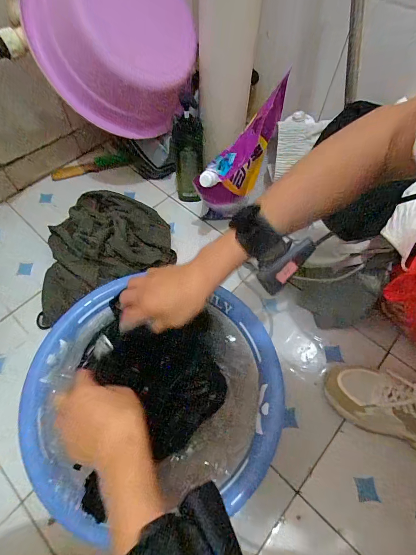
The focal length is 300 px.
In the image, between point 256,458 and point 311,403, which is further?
point 311,403

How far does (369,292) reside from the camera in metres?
0.553

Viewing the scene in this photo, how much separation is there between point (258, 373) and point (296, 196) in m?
0.263

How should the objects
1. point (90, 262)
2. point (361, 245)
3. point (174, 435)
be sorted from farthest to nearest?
point (90, 262)
point (361, 245)
point (174, 435)

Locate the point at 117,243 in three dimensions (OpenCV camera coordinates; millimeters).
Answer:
(-173, -64, 568)

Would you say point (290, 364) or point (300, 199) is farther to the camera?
point (290, 364)

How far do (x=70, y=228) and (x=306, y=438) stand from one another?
0.616m

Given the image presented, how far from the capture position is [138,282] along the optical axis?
37.2 centimetres

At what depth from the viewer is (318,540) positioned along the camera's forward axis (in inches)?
16.70

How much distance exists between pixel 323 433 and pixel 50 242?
65.9cm

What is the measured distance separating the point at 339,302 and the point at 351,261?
9.0 centimetres

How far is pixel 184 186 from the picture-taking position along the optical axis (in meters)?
0.744

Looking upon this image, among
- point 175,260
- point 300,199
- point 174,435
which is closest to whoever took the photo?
point 300,199

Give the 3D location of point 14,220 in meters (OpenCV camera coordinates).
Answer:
(-0.479, -0.141, 0.728)

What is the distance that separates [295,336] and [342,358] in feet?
0.311

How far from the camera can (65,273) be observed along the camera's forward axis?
563 mm

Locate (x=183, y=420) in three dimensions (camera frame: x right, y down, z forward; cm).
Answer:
(-3.6, 20.6, 42.2)

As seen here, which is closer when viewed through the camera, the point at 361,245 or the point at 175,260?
the point at 361,245

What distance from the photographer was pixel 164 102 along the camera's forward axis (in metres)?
0.597

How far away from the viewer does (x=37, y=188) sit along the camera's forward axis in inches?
30.59

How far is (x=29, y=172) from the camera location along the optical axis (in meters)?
0.752

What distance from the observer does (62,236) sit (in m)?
0.596

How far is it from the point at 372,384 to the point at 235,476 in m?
0.266
